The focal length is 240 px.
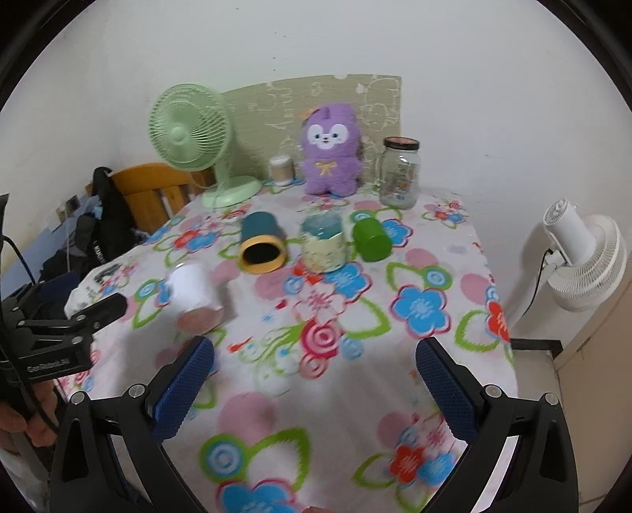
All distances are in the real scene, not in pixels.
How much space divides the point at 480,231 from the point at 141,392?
76.2 centimetres

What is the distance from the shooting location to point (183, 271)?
271mm

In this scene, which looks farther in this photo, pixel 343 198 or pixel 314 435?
pixel 343 198

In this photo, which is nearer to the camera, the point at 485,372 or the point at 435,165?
the point at 485,372

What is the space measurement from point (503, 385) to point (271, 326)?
28.4 centimetres

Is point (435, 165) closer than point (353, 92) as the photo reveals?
No

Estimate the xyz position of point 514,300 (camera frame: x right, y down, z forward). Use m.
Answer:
(0.747, 0.115, 0.673)

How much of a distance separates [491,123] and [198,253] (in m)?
0.720

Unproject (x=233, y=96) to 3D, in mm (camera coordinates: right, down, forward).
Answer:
(-222, -476, 520)

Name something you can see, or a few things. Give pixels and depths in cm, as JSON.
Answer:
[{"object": "green cup", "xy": [371, 240], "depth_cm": 33.2}, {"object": "patterned cup", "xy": [324, 245], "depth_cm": 31.0}, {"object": "table", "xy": [339, 394], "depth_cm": 21.4}, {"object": "blurred white plastic cup", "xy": [191, 294], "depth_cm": 24.8}]

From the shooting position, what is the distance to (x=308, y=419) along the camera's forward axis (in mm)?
197

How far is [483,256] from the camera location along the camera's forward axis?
34.4cm

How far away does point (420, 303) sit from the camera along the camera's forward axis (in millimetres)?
289

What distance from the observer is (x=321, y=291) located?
32.3 centimetres

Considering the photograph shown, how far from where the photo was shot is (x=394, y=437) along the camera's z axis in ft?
0.570

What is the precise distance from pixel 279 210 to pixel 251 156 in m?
0.257

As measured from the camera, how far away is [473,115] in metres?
0.394

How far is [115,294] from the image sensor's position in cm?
13.8
